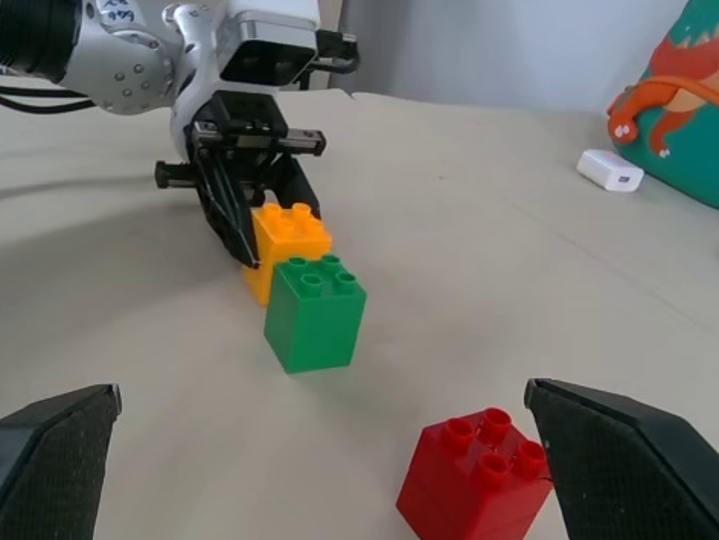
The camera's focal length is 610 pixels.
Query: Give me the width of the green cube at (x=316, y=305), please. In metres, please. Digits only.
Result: 0.041
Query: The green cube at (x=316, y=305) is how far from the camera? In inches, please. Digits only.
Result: 9.8
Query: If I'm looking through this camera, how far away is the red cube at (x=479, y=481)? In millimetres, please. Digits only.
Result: 179
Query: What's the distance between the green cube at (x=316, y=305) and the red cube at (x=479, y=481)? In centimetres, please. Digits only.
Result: 10.3
